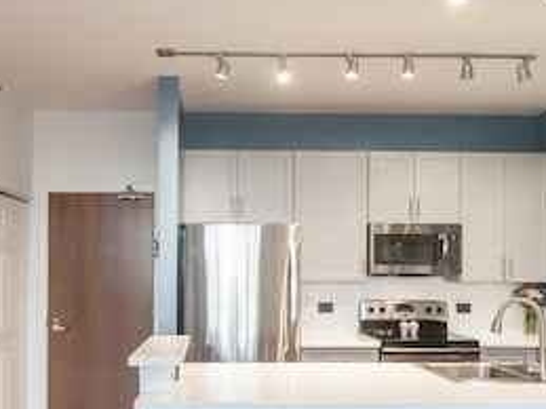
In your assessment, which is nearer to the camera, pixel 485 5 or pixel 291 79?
pixel 485 5

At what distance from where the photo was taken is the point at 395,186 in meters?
5.14

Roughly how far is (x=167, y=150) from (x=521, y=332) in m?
2.96

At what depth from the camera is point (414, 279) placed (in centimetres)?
533

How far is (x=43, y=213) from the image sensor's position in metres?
5.26

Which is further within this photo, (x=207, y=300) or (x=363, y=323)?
(x=363, y=323)

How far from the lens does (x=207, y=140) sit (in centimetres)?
528

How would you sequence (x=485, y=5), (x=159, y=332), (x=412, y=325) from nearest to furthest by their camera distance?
(x=485, y=5) → (x=159, y=332) → (x=412, y=325)

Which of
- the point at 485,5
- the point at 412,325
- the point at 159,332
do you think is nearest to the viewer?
the point at 485,5

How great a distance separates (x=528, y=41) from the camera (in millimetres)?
3895

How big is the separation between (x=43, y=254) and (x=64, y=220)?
310mm

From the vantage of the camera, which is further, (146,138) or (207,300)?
(146,138)

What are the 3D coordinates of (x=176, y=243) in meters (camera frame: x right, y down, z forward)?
(-0.60, 0.24, 4.16)

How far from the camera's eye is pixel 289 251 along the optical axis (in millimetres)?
4544

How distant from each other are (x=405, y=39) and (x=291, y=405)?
2.28 meters

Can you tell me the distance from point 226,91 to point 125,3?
5.27 ft

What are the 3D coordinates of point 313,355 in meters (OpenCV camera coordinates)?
(0.27, 1.03, 4.63)

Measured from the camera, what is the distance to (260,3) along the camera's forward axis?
327 cm

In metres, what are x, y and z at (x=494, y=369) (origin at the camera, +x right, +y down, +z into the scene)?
(0.97, 0.74, 3.06)

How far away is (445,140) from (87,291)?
9.88ft

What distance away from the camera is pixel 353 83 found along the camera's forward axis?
15.2 ft

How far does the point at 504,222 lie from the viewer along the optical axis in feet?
17.0

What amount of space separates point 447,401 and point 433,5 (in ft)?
6.23
